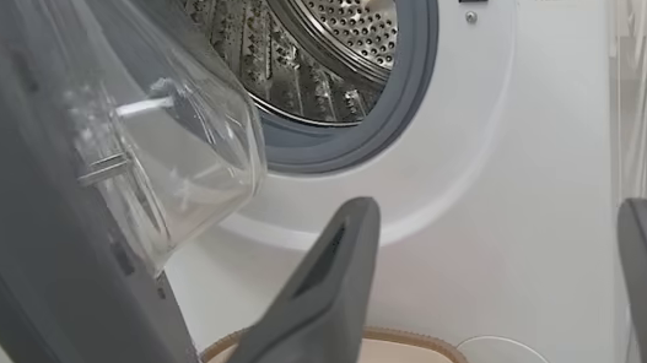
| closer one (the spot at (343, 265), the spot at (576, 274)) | The spot at (343, 265) |
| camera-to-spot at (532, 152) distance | 441 mm |
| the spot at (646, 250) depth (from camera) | 85 mm |
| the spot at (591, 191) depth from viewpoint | 432 mm |
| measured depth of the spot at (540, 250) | 485 mm |
